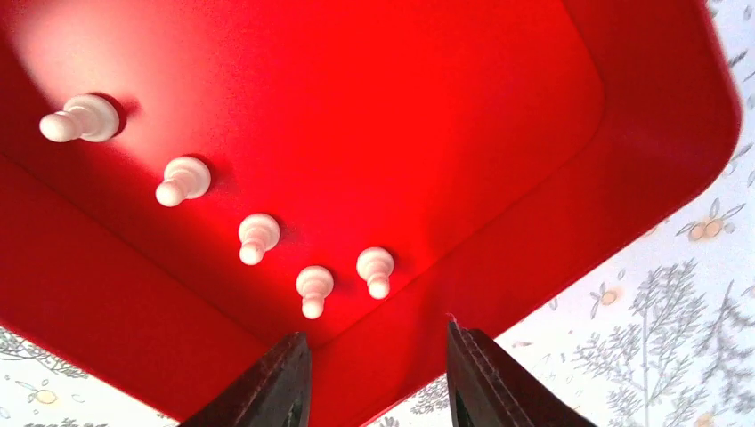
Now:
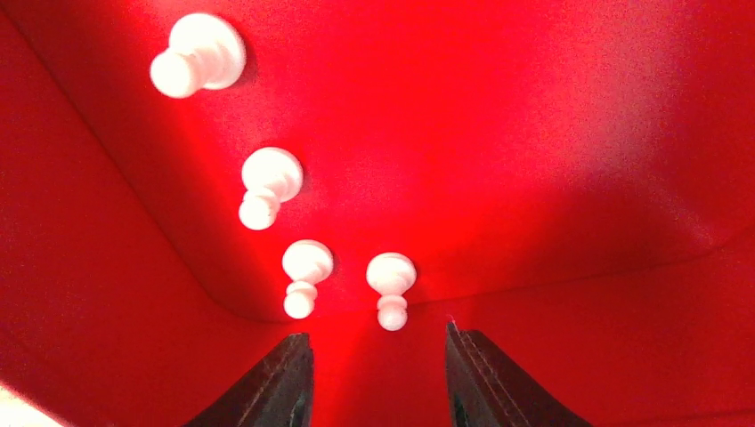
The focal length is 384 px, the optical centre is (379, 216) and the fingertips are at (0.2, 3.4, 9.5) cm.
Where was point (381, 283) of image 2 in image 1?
[364, 270]
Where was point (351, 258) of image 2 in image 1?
[342, 265]
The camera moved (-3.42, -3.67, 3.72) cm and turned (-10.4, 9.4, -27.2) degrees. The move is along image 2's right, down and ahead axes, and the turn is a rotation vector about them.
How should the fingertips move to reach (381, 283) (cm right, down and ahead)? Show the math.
Match in image 1: (364, 270)
Lens distortion: small
Corrected for the turn = (364, 270) rotated by (10.4, -9.4, 27.2) degrees = (295, 175)
Disparity in y = 175 - 283 = -108 px
Pixels from centre = 175 - 216 = -41 px
Depth = (focal length * move down - pixels from centre * move ahead) / disparity = (384 * (-3.67) - (-41) * 3.72) / (-108) = (-1409.28 - (-152.52)) / (-108) = -1256.76 / (-108) = 11.6 cm
Right of the camera = (x - centre x) * depth / focal length = (381 - 379) * 11.6 / 384 = 0.1 cm
Down from the camera = (y - centre y) * depth / focal length = (283 - 216) * 11.6 / 384 = 2.0 cm
From the fingertips = (right, down, depth) - fingertips = (0.1, 2.0, 11.6) - (0.2, 3.4, 9.5) = (-0.1, -1.4, 2.1) cm
Would closing now pinch that exact spot? no
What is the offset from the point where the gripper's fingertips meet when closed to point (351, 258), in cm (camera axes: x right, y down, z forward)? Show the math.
Match in image 1: (342, 265)
Lens distortion: small
Corrected for the turn = (342, 265) rotated by (10.4, -9.4, 27.2) degrees = (277, 160)
Disparity in y = 160 - 258 = -98 px
Pixels from centre = 160 - 216 = -56 px
Depth = (focal length * move down - pixels from centre * move ahead) / disparity = (384 * (-3.67) - (-56) * 3.72) / (-98) = (-1409.28 - (-208.32)) / (-98) = -1200.96 / (-98) = 12.3 cm
Right of the camera = (x - centre x) * depth / focal length = (351 - 379) * 12.3 / 384 = -0.9 cm
Down from the camera = (y - centre y) * depth / focal length = (258 - 216) * 12.3 / 384 = 1.3 cm
From the fingertips = (right, down, depth) - fingertips = (-0.9, 1.3, 12.3) - (0.2, 3.4, 9.5) = (-1.1, -2.1, 2.8) cm
Would closing now pinch that exact spot? no
